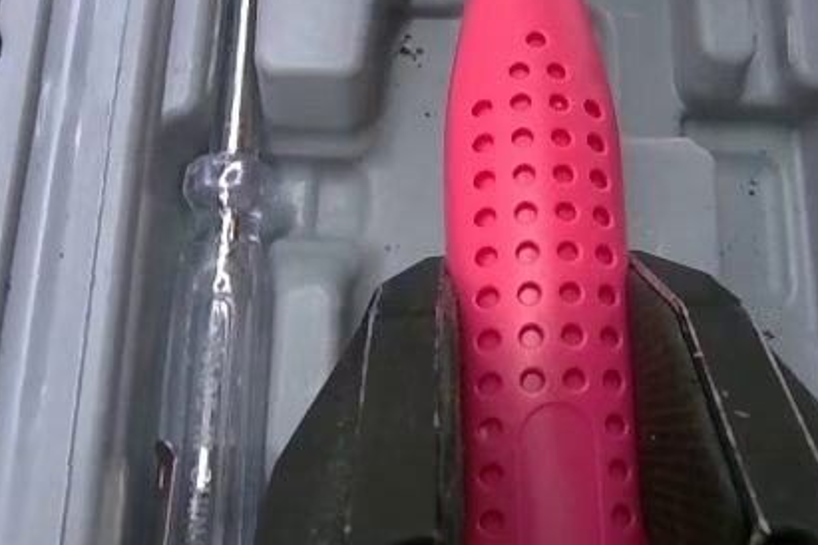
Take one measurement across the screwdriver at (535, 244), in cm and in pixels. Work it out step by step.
True span: about 2.1 cm
Edges: (446, 248), (625, 240)
Apparent span = sqrt((625 - 446)^2 + (248 - 240)^2) = 179 px
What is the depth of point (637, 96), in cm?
12.4
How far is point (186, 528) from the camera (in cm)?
9.3
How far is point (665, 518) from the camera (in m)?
0.072
